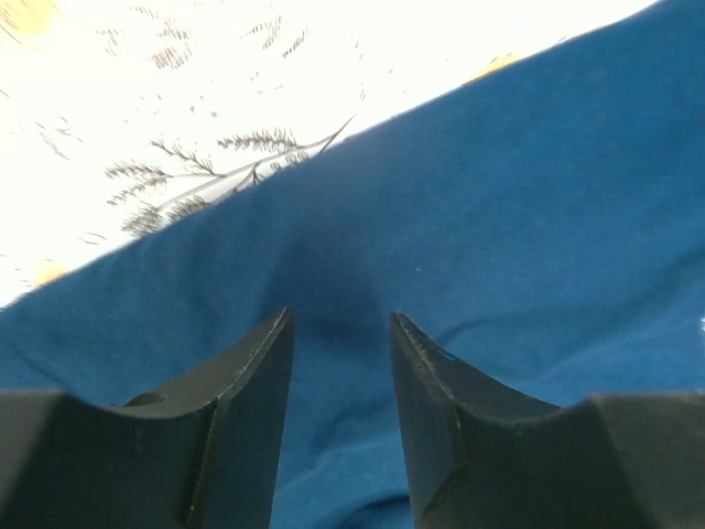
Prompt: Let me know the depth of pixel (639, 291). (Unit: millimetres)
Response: 166mm

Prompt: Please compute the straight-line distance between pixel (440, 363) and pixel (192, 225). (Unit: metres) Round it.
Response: 0.10m

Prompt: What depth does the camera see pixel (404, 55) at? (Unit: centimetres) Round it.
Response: 13cm

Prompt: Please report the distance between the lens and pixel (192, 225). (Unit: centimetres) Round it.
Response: 15cm

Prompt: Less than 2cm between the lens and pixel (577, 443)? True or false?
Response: False

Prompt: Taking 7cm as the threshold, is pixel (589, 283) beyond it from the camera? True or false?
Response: True

